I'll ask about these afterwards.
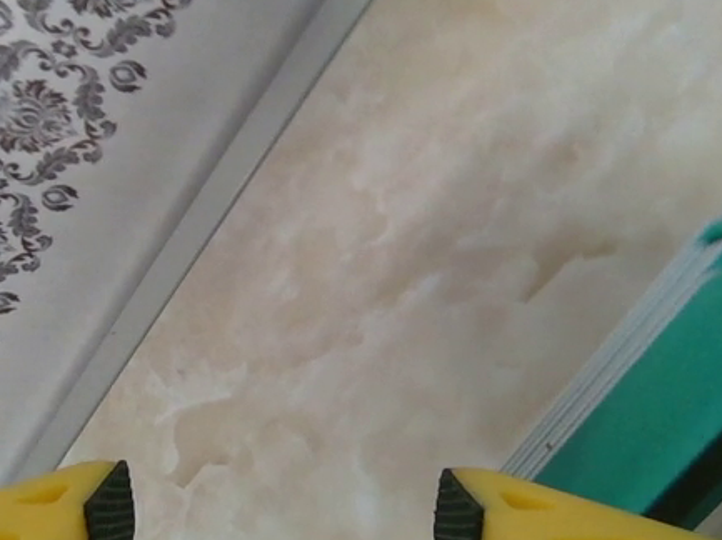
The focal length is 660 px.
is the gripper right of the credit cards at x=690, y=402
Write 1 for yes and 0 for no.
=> 0
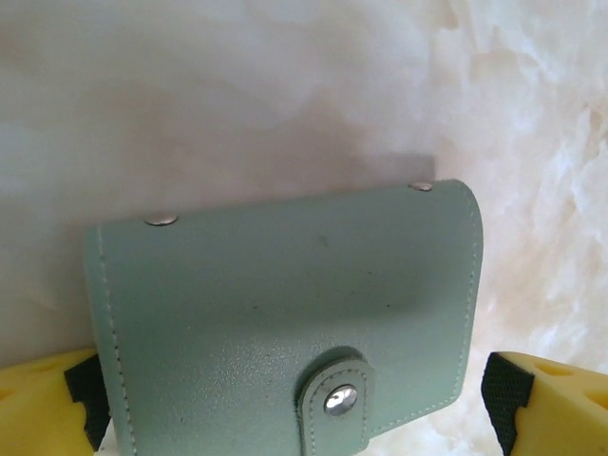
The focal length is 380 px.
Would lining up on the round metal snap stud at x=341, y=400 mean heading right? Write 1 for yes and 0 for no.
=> 1
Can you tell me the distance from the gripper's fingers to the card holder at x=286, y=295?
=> 22 mm
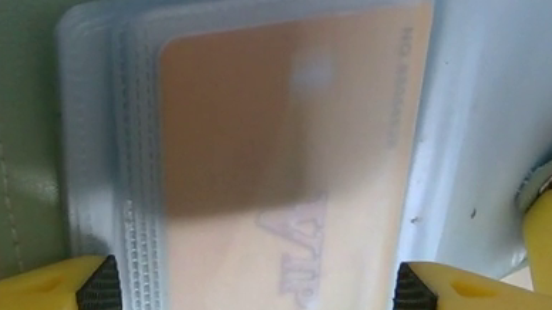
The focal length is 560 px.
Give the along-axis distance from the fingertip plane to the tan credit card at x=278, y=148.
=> 14 mm
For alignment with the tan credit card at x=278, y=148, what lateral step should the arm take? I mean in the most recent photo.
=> 3 mm to the right
